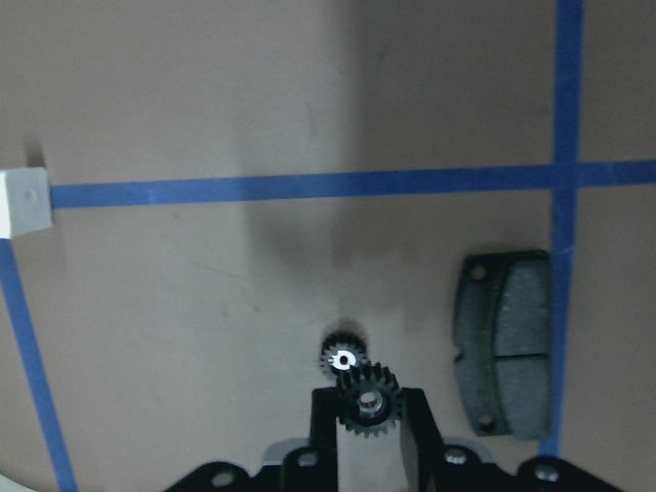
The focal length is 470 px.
For the small black toothed bearing gear at <367, 388>, is its width over 0.008 metres? Format: JSON Answer: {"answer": true}
Camera-to-small black toothed bearing gear at <367, 388> range? (Unit: m) Format: JSON Answer: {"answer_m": 0.146}
